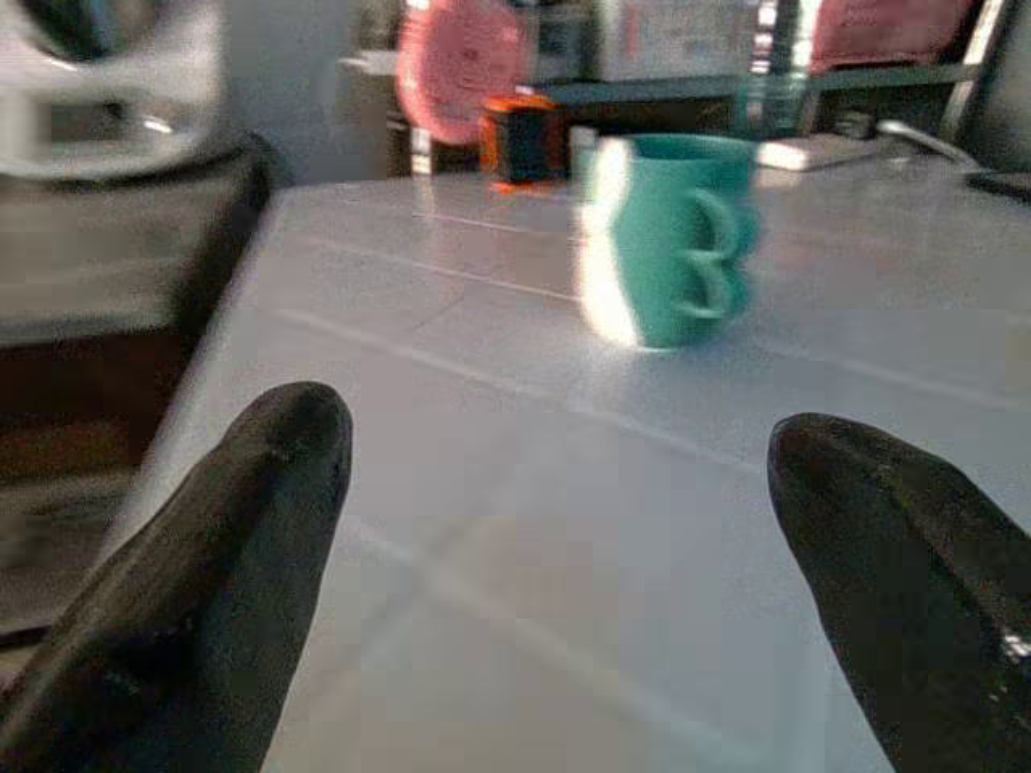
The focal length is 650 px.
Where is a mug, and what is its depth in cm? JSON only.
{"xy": [667, 216], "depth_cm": 27.0}
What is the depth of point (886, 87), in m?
0.870
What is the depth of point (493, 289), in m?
0.407
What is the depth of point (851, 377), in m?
0.292
